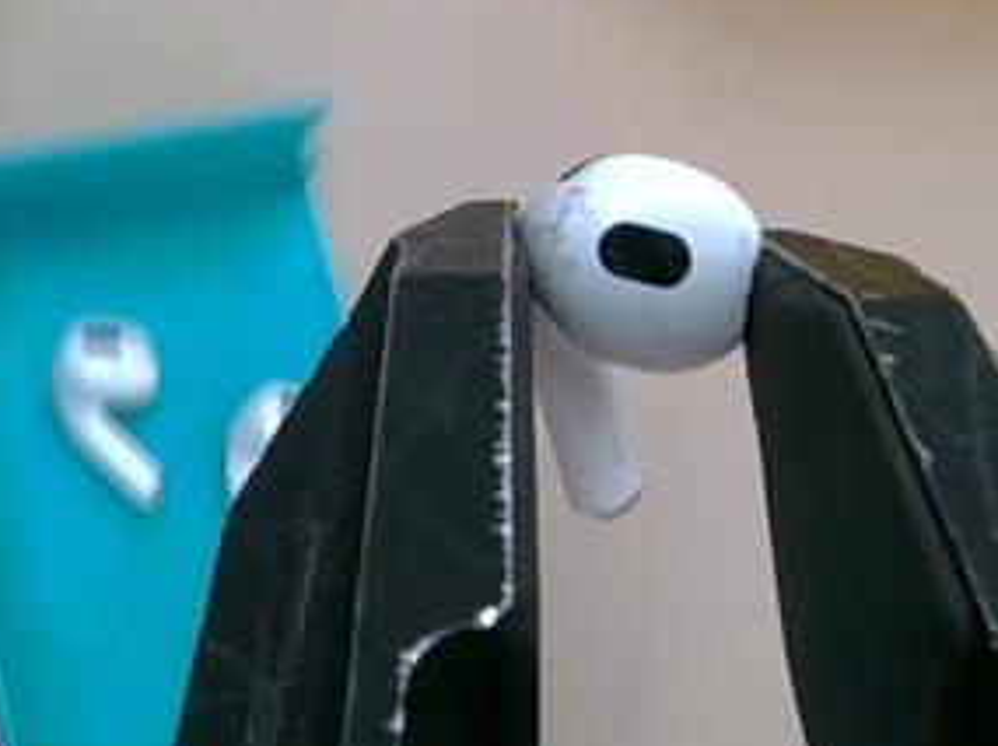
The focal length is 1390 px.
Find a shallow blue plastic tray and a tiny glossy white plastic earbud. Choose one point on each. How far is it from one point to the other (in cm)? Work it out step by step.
Shallow blue plastic tray: pixel (180, 232), depth ≈ 22.9 cm
Tiny glossy white plastic earbud: pixel (110, 365), depth ≈ 21.6 cm
Difference in the image plane ≈ 2.2 cm
Depth difference = 22.9 − 21.6 = 1.3 cm
Straight-line distance = √(difference in the image plane² + depth difference²) = √(2.2² + 1.3²) = 2.6 cm
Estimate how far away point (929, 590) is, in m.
0.063
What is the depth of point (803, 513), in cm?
8.1
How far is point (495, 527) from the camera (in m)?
0.063
